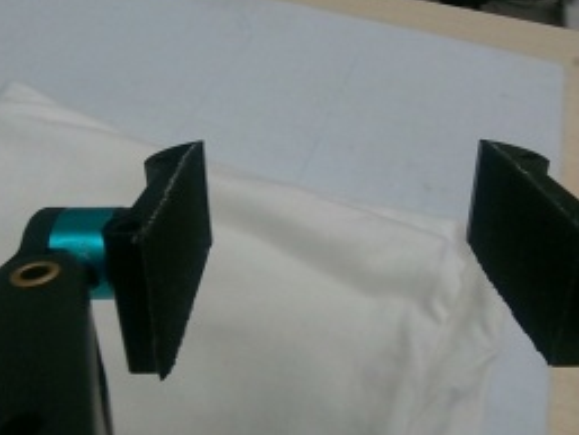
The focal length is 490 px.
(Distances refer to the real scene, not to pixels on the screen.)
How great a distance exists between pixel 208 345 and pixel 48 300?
0.414ft

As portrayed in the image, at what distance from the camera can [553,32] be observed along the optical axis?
368mm

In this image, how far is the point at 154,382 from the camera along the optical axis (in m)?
0.18

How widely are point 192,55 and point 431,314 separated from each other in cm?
21.5

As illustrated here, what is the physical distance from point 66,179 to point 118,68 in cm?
9.7

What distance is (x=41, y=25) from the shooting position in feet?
1.08

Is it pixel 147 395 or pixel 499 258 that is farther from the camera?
pixel 147 395

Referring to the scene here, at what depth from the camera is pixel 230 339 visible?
0.619ft

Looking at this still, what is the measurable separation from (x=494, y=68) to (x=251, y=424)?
0.26 m

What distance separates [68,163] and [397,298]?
0.17 metres

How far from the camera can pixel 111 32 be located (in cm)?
32.3

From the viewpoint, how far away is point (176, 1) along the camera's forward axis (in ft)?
1.15

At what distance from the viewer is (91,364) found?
0.06 metres

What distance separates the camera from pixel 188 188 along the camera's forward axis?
0.325 ft

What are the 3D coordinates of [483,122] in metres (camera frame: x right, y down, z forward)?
(0.110, -0.054, 0.273)

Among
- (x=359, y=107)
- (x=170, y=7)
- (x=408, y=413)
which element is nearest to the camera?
(x=408, y=413)

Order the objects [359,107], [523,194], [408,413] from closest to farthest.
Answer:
[523,194]
[408,413]
[359,107]

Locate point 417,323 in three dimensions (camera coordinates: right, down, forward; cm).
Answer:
(5.2, 4.2, 19.6)

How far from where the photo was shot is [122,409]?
170 mm

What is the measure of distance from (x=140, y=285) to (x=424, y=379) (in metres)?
0.14

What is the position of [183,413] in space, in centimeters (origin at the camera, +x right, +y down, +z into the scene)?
(-3.6, 6.7, 17.0)

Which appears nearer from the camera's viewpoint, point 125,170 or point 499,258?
point 499,258

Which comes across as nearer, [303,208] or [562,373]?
[562,373]
